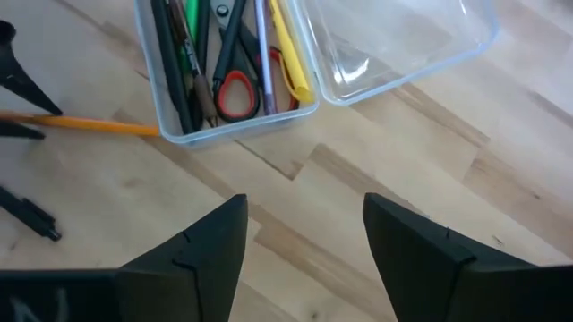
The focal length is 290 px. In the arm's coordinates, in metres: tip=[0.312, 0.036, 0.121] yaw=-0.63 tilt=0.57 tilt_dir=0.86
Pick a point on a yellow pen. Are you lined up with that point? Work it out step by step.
Yellow pen: at (301, 90)
Where the gripper would land: (289, 217)
Error right in the picture ≈ 0.009 m
Error up in the picture ≈ 0.103 m
Picture right, in the arm's axes = (cos(yaw), sin(yaw)) = (cos(-0.63), sin(-0.63)) = (0.808, -0.589)
Picture up, in the arm's axes = (-sin(yaw), cos(yaw)) = (0.589, 0.808)
Move = error right * picture right + error up * picture up = 0.009 * (0.808, -0.589) + 0.103 * (0.589, 0.808) = (0.068, 0.078) m
Goal = tip + move = (0.312, 0.036) + (0.068, 0.078) = (0.380, 0.114) m
Distance to move = sqrt(0.068^2 + 0.078^2) = 0.103 m
Lined up (within 0.02 m)? 0.103 >= 0.02, so no
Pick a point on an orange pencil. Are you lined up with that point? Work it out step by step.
Orange pencil: at (70, 122)
Where the gripper would land: (289, 217)
Error right in the picture ≈ -0.180 m
Error up in the picture ≈ 0.075 m
Picture right, in the arm's axes = (cos(yaw), sin(yaw)) = (cos(-0.63), sin(-0.63)) = (0.808, -0.589)
Picture up, in the arm's axes = (-sin(yaw), cos(yaw)) = (0.589, 0.808)
Move = error right * picture right + error up * picture up = -0.180 * (0.808, -0.589) + 0.075 * (0.589, 0.808) = (-0.101, 0.167) m
Goal = tip + move = (0.312, 0.036) + (-0.101, 0.167) = (0.211, 0.203) m
Distance to move = sqrt((-0.101)^2 + 0.167^2) = 0.195 m
Lined up (within 0.02 m)? 0.195 >= 0.02, so no
